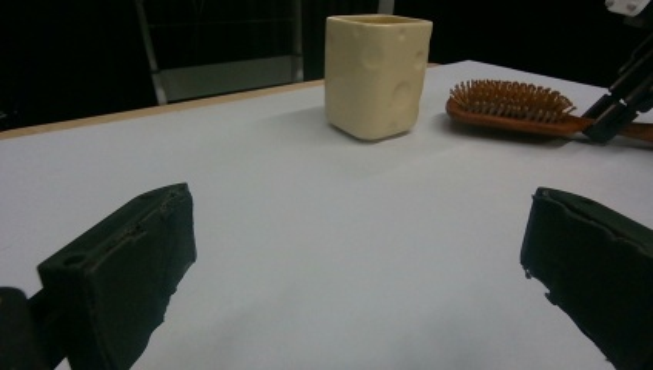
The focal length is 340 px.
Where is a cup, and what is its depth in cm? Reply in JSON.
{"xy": [378, 42], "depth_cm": 28.9}
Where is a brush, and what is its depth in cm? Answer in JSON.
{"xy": [510, 105], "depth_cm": 35.8}
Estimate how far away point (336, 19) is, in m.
0.313
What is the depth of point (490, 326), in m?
0.165
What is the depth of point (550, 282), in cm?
8.3
